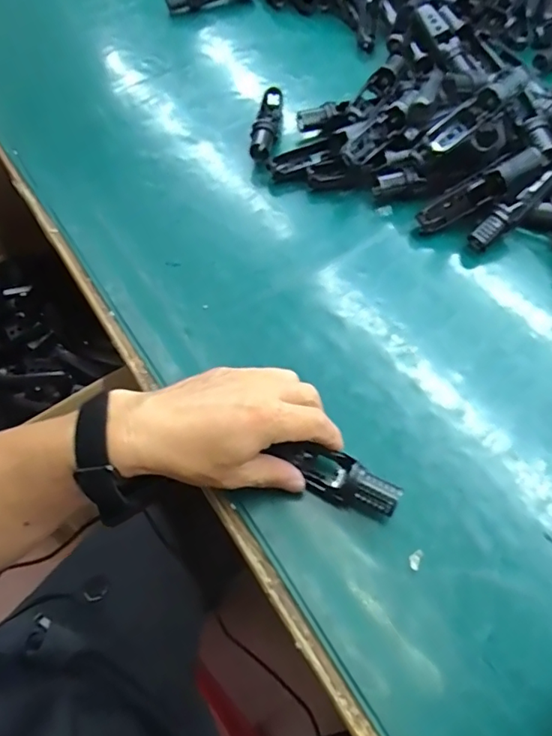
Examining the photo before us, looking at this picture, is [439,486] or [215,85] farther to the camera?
[215,85]

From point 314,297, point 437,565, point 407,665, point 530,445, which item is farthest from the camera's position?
point 314,297

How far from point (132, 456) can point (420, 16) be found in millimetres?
654

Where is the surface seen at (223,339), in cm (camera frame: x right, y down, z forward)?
(-4.7, -2.5, 46.3)

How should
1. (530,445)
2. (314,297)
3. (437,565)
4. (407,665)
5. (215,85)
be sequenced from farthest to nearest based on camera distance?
1. (215,85)
2. (314,297)
3. (530,445)
4. (437,565)
5. (407,665)

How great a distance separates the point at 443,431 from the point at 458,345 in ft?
0.282

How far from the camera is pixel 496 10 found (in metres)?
0.676

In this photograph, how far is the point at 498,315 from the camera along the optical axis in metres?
0.476

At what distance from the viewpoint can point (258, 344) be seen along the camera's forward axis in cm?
45.5

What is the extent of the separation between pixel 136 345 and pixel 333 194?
267mm

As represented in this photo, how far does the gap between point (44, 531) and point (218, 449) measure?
138 millimetres

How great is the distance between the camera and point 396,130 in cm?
55.5

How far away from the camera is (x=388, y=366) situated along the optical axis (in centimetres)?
44.8

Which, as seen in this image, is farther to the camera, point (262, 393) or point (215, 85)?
point (215, 85)

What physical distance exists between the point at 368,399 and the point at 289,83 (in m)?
0.449

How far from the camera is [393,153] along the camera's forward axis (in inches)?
21.59

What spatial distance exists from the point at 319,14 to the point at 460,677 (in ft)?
2.750

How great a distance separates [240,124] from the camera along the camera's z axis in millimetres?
611

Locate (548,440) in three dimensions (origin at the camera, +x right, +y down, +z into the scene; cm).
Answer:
(21.7, 5.8, 41.0)

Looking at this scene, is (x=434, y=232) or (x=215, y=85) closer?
(x=434, y=232)

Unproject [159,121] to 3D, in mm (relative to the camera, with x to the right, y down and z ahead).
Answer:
(-138, -293, 611)

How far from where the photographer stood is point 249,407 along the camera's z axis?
33.3cm

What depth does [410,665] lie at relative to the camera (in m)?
0.333
